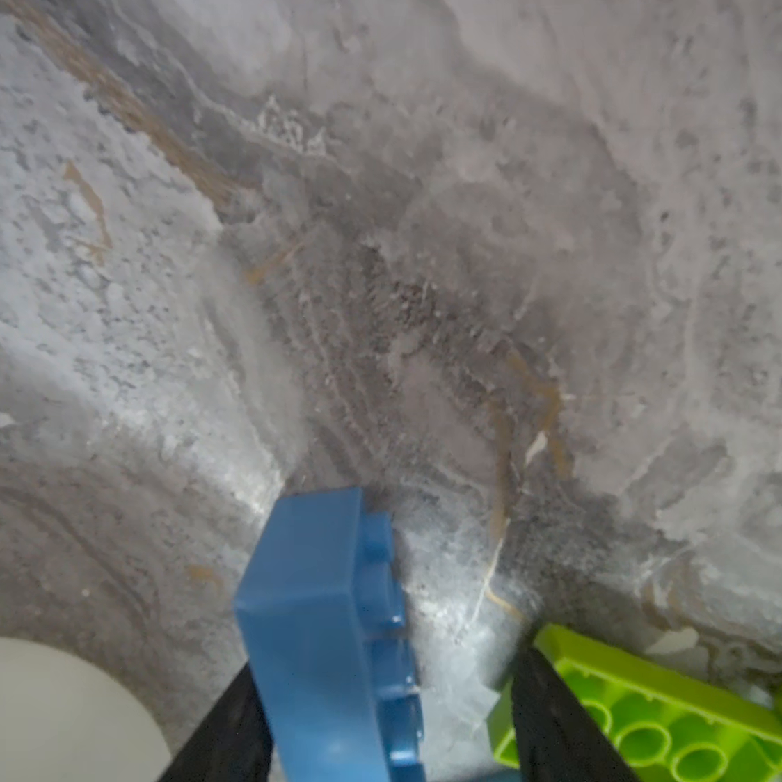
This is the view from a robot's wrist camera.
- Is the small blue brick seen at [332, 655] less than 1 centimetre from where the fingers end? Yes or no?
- no
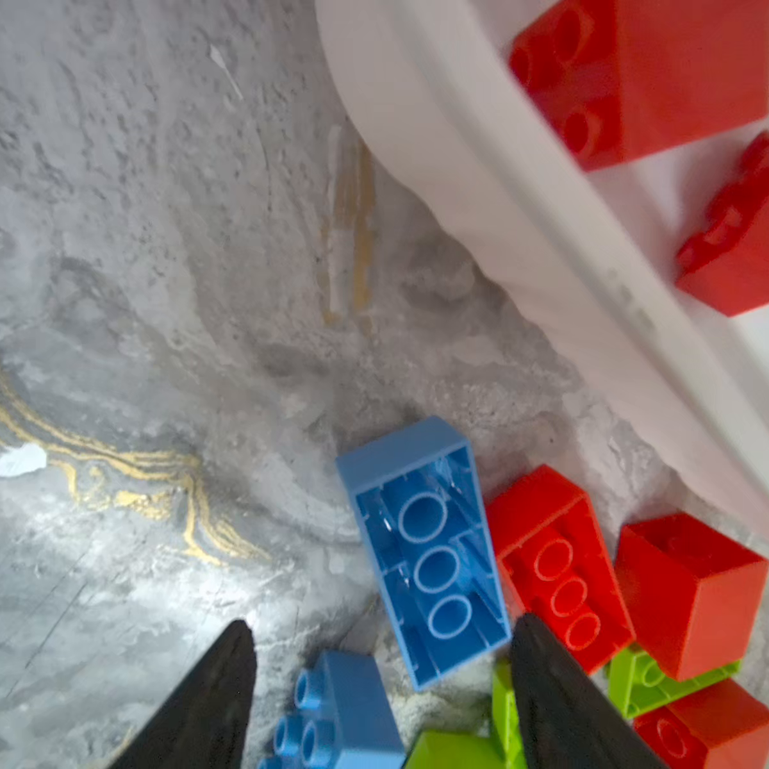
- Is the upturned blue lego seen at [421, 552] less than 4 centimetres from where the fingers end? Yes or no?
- yes
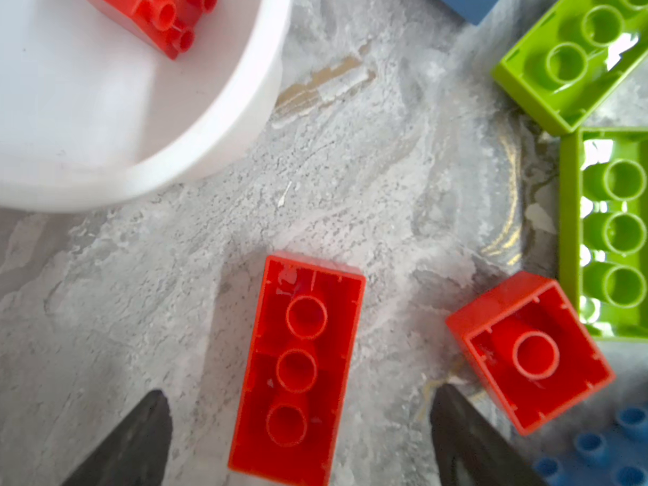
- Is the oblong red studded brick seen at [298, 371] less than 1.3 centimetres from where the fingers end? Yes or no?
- no
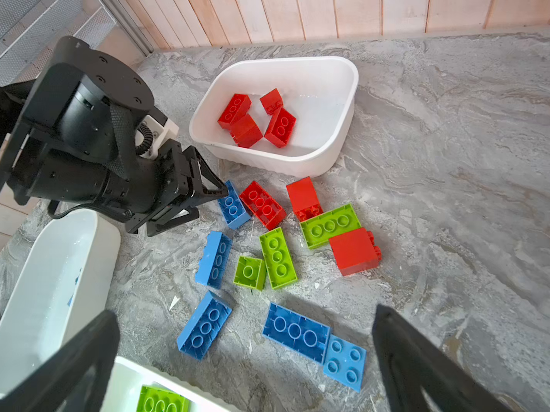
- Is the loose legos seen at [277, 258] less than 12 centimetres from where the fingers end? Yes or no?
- no
